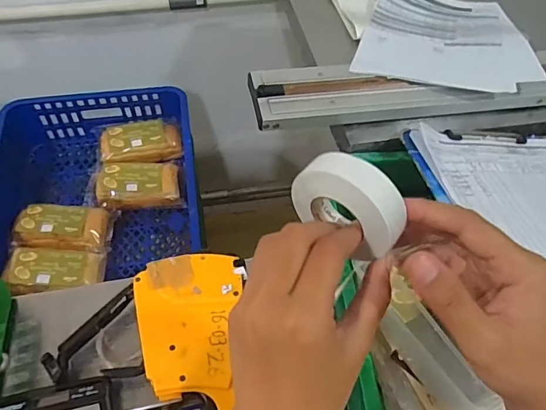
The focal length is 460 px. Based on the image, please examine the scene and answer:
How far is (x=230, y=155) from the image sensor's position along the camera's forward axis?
1.587 meters

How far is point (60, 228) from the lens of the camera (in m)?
0.944

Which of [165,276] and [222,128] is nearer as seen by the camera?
[165,276]

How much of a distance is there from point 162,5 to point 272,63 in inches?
13.46

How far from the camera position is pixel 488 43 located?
0.690 metres

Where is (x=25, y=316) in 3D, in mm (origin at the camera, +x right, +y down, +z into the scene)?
(-298, 134, 549)

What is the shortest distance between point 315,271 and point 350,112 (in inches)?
16.78

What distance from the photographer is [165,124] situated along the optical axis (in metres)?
1.139

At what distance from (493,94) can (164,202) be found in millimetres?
701

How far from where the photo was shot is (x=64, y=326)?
0.573 metres

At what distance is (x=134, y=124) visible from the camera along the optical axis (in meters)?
1.118

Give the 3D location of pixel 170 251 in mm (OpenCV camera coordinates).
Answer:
(-235, 106, 1047)

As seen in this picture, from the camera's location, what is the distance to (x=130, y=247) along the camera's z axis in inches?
39.66

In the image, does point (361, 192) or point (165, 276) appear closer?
point (361, 192)

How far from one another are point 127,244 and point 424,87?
2.289 ft

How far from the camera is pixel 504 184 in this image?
0.535m

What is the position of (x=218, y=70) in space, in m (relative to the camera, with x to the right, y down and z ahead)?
(-0.165, -0.405, 1.370)

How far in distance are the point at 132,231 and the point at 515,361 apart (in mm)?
916

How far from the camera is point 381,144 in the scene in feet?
2.019

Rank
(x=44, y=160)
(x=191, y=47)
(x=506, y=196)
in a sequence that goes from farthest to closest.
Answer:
(x=191, y=47) > (x=44, y=160) > (x=506, y=196)

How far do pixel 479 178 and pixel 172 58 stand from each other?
106.8 centimetres

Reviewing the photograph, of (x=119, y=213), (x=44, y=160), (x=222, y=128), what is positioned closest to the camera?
(x=119, y=213)

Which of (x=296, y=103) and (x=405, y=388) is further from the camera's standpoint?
(x=296, y=103)
